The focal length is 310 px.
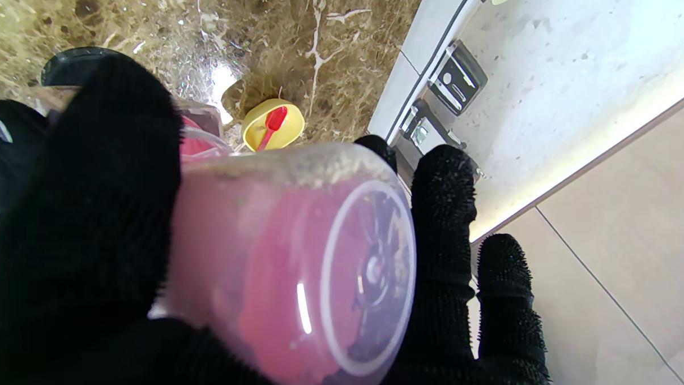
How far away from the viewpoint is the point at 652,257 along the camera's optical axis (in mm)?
412

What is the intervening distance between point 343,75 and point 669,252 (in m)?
0.526

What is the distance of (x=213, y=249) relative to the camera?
0.205 ft

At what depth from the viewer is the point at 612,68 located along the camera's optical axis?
1.282ft

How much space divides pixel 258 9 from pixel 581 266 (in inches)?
23.30

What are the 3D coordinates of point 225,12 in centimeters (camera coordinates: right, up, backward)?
(-12.5, 19.2, -33.3)

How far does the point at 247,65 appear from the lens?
15.87 inches

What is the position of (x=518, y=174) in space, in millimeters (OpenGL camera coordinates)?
(299, 30, -527)

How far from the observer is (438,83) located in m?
0.616

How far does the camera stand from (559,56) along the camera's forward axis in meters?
0.437

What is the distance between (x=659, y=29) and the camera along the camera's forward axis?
1.142 ft

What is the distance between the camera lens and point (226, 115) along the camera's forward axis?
1.462 feet

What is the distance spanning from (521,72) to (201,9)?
453 mm

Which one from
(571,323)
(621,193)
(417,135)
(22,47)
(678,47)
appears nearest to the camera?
(22,47)

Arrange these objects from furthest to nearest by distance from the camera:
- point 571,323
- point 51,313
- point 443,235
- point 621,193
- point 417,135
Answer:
point 417,135 > point 571,323 > point 621,193 > point 443,235 > point 51,313

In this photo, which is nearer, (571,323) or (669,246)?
(669,246)

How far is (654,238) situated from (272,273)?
1.800 ft

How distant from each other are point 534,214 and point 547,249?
6.4 centimetres

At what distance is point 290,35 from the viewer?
16.01 inches

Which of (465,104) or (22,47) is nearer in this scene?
(22,47)

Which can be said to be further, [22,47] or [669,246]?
[669,246]

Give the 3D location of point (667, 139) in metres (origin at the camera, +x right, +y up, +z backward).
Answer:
(0.388, 0.063, -0.365)

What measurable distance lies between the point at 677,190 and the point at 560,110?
0.169 m
